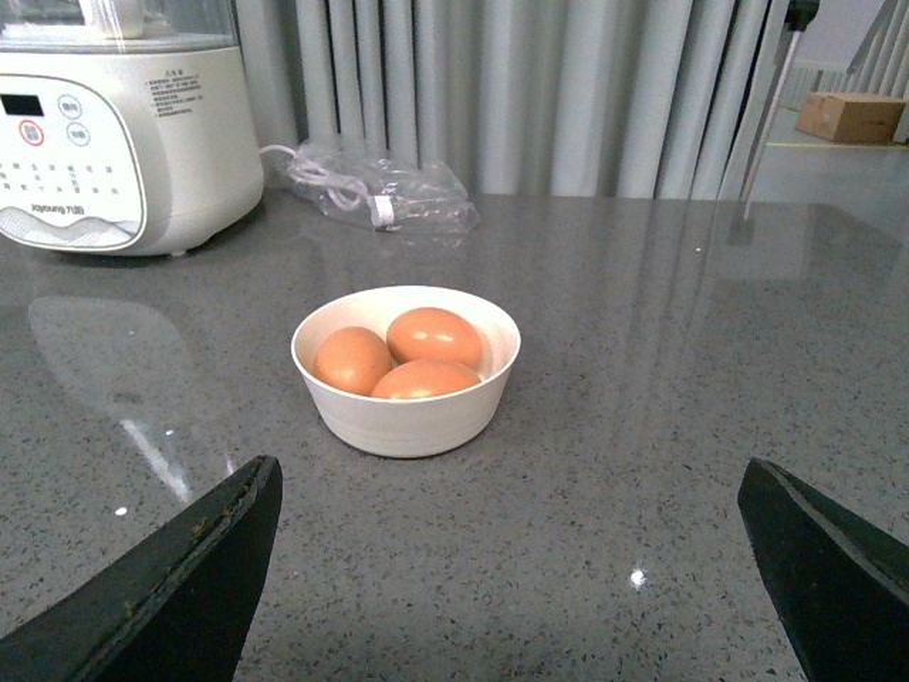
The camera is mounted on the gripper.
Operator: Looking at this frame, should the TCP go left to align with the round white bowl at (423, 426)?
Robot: Yes.
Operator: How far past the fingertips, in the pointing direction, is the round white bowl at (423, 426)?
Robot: 134 mm.
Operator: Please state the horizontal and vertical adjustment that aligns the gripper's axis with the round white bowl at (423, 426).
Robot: 23 mm to the left, then 94 mm down.
